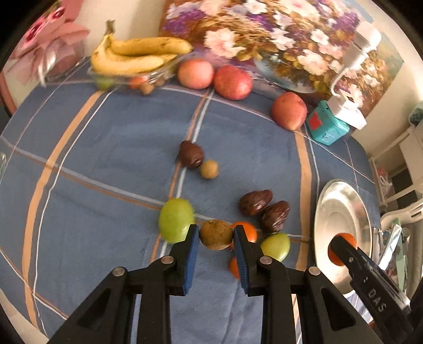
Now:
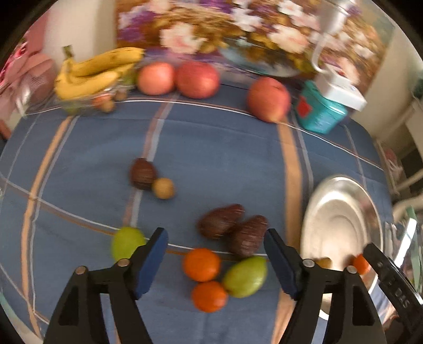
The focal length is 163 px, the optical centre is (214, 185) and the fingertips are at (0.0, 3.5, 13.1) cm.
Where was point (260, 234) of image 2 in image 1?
[285, 216]
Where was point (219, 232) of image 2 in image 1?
[254, 211]
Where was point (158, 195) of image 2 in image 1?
[204, 175]
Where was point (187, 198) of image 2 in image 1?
[227, 180]
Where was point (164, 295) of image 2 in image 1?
[204, 267]
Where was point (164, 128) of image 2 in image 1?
[206, 119]
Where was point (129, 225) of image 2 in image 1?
[173, 199]
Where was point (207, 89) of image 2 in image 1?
[242, 92]
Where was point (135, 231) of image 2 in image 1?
[185, 202]
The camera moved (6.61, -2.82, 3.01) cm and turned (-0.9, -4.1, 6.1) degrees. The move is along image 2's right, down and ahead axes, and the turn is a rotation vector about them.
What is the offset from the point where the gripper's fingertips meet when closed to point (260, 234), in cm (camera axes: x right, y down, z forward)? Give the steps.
Same point in image 1: (285, 216)
Lens distortion: too large to triangulate
Depth by eye ≈ 16.6 cm
Right of the camera ≈ 5.1 cm
Down from the camera ≈ 5.3 cm
From the fingertips = (right, down, depth) − fingertips = (5.1, 5.3, 16.6) − (0.0, 3.5, 13.1) = (5.1, 1.8, 3.5) cm
If I closed now, would that point be between the fingertips? no
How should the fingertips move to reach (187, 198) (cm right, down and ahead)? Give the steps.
Same point in image 1: (227, 180)
Lens distortion: small
Without the rotation = (227, 180) rotated by (0.9, 4.1, -6.1) degrees = (238, 175)
Disparity in x = 238 − 187 = 51 px
Pixels from centre = 238 − 214 = 24 px
Depth = (focal length × move right − pixels from centre × move ahead) / disparity = (163 × 6.61 − 24 × 3.01) / 51 = (1077.43 − 72.24) / 51 = 1005.19 / 51 = 19.7 cm
Right of the camera = (x − centre x) × depth / focal length = (187 − 214) × 19.7 / 163 = -3.3 cm
Down from the camera = (y − centre y) × depth / focal length = (198 − 185) × 19.7 / 163 = 1.6 cm
From the fingertips = (right, down, depth) − fingertips = (-3.3, 1.6, 19.7) − (0.0, 3.5, 13.1) = (-3.3, -1.9, 6.6) cm
If I closed now, would that point be between the fingertips? no
